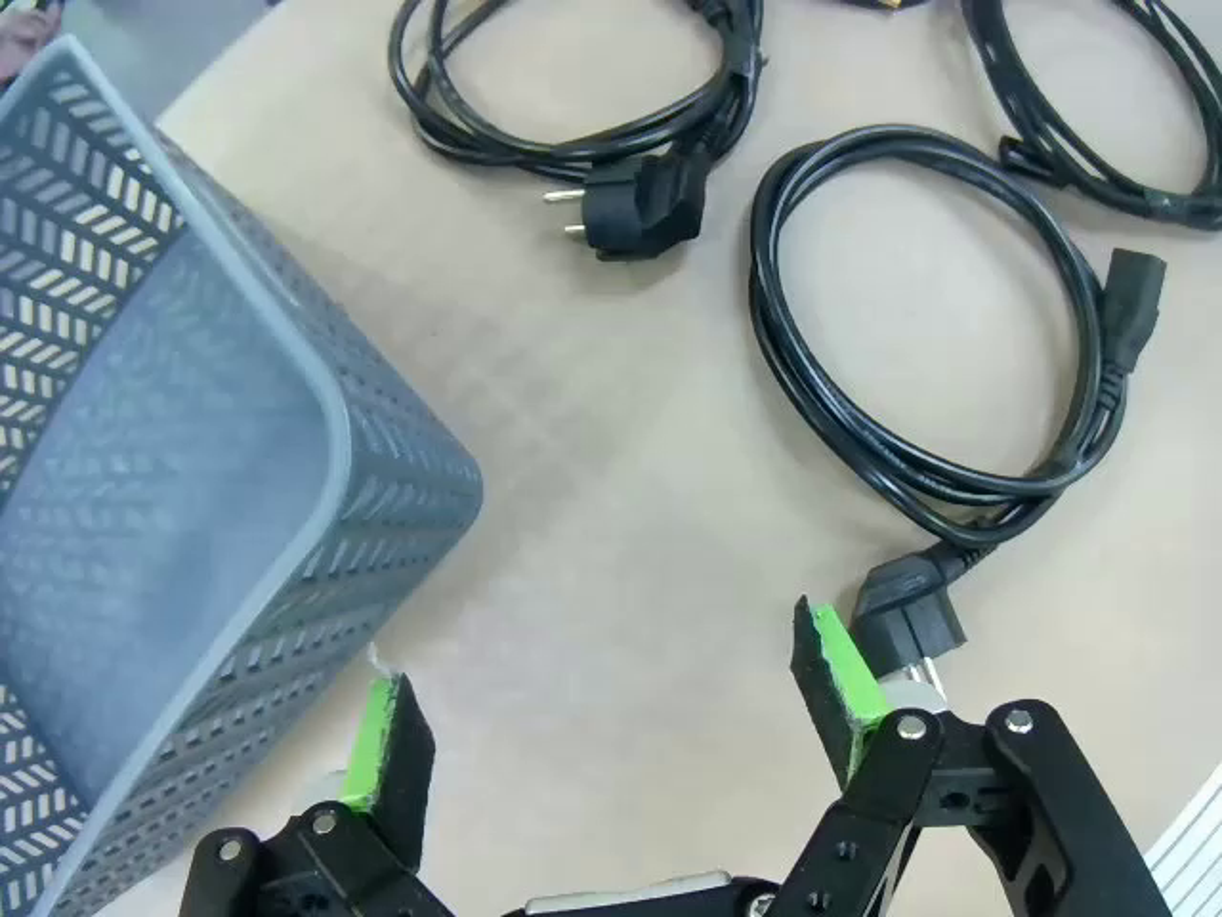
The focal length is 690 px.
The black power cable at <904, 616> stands 31 mm high.
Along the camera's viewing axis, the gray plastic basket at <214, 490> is 255 mm out.
